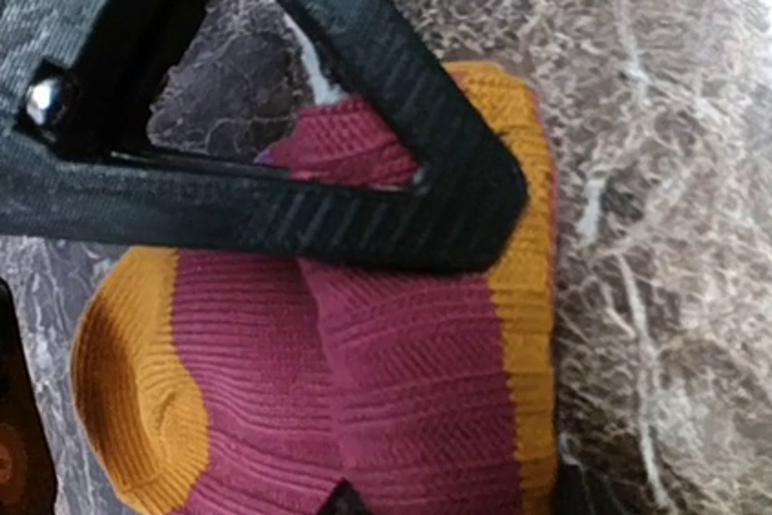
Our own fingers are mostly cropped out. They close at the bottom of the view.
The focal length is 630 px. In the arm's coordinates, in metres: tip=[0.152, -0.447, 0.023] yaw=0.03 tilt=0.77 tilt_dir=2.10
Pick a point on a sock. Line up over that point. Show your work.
Sock: pixel (380, 406)
Going straight down, the gripper lands at: (469, 497)
Error right in the image ~ -0.003 m
Error up in the image ~ 0.017 m
Image right, in the arm's axes = (cos(yaw), sin(yaw)) = (cos(0.03), sin(0.03)) = (1.000, 0.030)
Image up, in the arm's axes = (-sin(yaw), cos(yaw)) = (-0.030, 1.000)
Move = error right * image right + error up * image up = -0.003 * (1.000, 0.030) + 0.017 * (-0.030, 1.000) = (-0.004, 0.017) m
New position = tip + move = (0.152, -0.447) + (-0.004, 0.017) = (0.148, -0.430) m
Length of the move = sqrt((-0.004)**2 + 0.017**2) = 0.017 m
Lined up before the move (within 0.02 m)? 0.017 < 0.02, so yes
